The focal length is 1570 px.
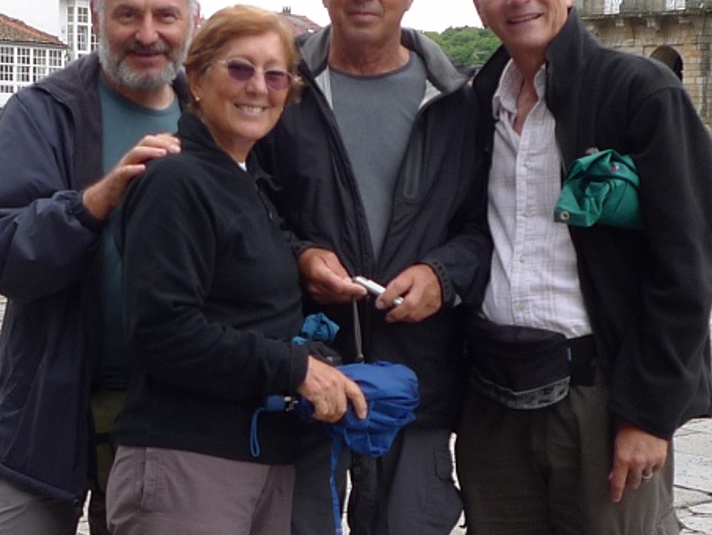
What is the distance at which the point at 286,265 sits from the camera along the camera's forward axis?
11.2 feet

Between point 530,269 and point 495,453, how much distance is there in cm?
48

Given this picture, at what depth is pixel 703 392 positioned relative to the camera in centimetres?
365

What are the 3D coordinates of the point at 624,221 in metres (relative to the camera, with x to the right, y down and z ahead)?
(0.60, -0.10, 3.55)

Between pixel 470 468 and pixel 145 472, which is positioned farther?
pixel 470 468

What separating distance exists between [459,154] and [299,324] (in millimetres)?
679

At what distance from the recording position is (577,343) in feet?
12.1

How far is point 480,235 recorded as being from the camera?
3.82 m

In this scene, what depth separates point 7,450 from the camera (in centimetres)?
351

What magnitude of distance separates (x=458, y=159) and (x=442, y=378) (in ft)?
1.75

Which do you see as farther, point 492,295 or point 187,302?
point 492,295

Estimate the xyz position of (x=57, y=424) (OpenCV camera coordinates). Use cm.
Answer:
(-66, 35, 345)

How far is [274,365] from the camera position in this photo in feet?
10.7

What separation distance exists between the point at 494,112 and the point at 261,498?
3.73 feet

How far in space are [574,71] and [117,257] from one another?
1.14 meters

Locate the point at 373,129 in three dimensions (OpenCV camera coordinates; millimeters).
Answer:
(43, -340, 3887)

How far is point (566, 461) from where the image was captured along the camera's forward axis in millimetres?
3735

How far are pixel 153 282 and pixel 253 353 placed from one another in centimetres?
26

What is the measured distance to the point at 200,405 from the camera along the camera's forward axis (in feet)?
10.8

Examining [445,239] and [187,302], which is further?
[445,239]

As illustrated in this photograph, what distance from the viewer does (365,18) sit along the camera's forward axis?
381 cm
